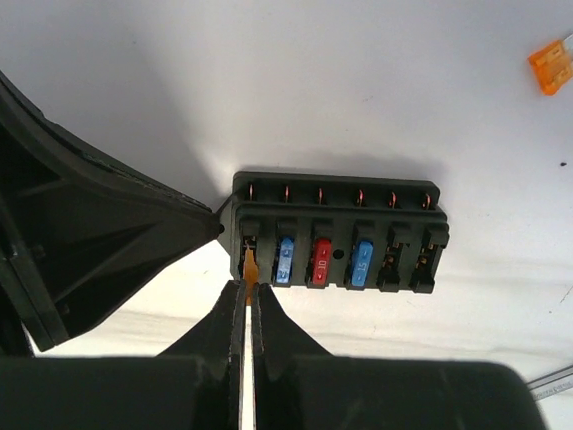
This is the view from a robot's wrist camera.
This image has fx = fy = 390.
Which way should I jog the tool to line it up with the tiny orange fuse near (x=551, y=64), left or right?
=> right
How far forward of the tool tip is the tiny orange fuse near (x=551, y=64), along the tool axis?
=> 3.1 inches
